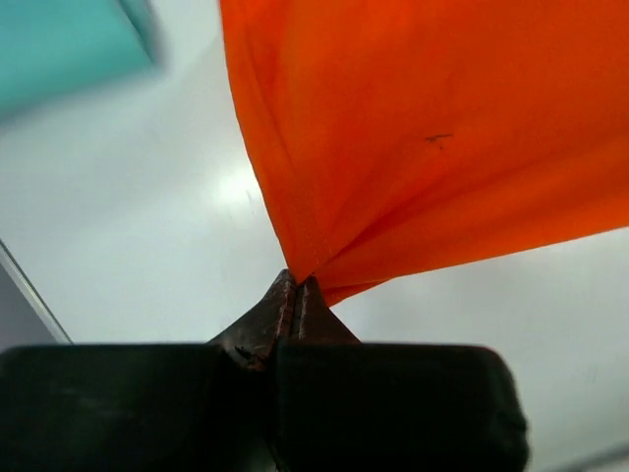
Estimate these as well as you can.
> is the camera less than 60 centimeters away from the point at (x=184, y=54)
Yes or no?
Yes.
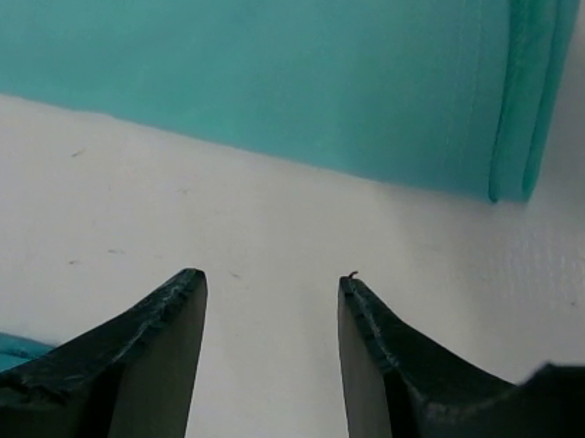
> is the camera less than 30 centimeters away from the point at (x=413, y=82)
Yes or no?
Yes.
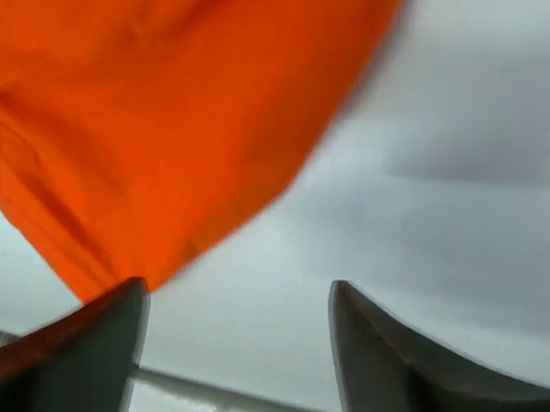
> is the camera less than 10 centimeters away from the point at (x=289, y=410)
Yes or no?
No.
